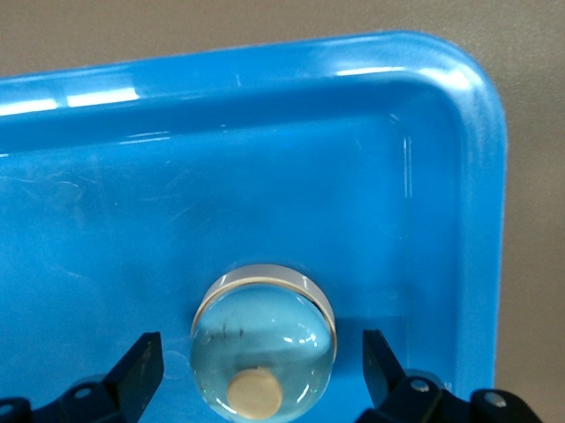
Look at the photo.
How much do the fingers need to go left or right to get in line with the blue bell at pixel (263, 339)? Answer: 3 millimetres to the right.
